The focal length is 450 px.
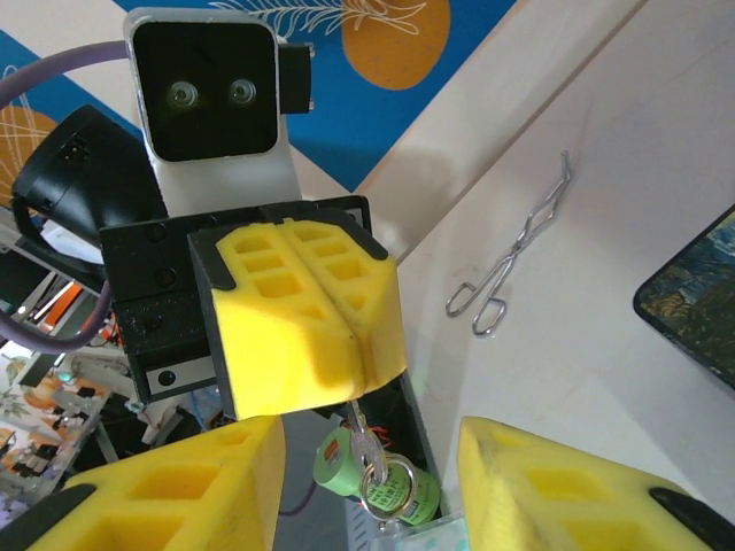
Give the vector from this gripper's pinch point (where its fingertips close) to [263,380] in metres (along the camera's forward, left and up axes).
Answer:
(0.013, 0.025, 0.009)

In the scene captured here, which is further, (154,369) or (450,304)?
(450,304)

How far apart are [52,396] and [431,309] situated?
2.989 metres

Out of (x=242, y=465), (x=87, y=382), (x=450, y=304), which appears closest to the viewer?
(x=242, y=465)

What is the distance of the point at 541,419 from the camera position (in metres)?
0.367

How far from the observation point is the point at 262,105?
0.491 feet

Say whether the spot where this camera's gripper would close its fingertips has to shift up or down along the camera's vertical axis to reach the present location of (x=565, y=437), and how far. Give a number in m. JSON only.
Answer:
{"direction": "down", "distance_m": 0.090}

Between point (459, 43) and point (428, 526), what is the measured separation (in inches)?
25.03

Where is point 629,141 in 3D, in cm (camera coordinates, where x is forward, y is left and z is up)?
(48.0, -28.4, 14.4)

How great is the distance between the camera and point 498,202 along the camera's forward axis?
623 mm

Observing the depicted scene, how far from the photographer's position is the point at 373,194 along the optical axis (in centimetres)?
75.2

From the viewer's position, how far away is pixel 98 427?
2734 millimetres

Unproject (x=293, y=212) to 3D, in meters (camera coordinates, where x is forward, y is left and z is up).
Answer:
(0.151, 0.024, 0.021)

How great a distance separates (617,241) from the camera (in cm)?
41.2

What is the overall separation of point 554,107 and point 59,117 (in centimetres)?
72.6

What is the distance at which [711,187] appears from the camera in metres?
0.366

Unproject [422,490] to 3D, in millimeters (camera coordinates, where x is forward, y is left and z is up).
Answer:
(391, -49, -188)

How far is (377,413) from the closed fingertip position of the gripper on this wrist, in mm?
429

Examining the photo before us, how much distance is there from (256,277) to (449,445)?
0.369 metres

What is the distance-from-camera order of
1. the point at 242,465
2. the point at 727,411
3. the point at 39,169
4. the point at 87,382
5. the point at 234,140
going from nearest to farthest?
the point at 242,465 < the point at 234,140 < the point at 39,169 < the point at 727,411 < the point at 87,382

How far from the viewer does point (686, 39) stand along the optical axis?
0.506 meters

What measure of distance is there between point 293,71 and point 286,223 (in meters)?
0.054

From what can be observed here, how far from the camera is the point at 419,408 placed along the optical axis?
0.499 metres

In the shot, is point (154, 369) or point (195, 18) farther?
point (154, 369)

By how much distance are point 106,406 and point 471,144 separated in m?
2.920

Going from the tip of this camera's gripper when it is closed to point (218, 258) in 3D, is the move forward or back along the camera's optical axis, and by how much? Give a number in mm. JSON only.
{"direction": "forward", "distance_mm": 27}
